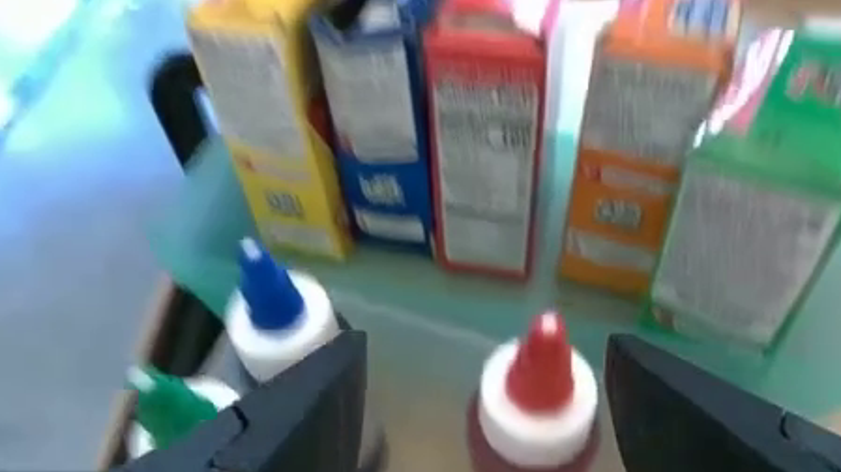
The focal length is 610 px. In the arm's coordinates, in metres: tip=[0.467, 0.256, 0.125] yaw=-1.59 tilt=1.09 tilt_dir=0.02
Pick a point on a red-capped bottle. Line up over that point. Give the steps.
Red-capped bottle: at (538, 409)
Where the gripper would land: (487, 451)
Error right in the picture ≈ 0.012 m
Error up in the picture ≈ 0.006 m
Picture right, in the arm's axes = (cos(yaw), sin(yaw)) = (cos(-1.59), sin(-1.59)) = (-0.019, -1.000)
Picture up, in the arm's axes = (-sin(yaw), cos(yaw)) = (1.000, -0.019)
Move = error right × picture right + error up × picture up = 0.012 × (-0.019, -1.000) + 0.006 × (1.000, -0.019) = (0.006, -0.012) m
Target = tip + move = (0.467, 0.256) + (0.006, -0.012) = (0.473, 0.244) m
Distance to move = √(0.006² + (-0.012)²) = 0.013 m
Lined up before moving (within 0.02 m)? 0.013 < 0.02, so yes
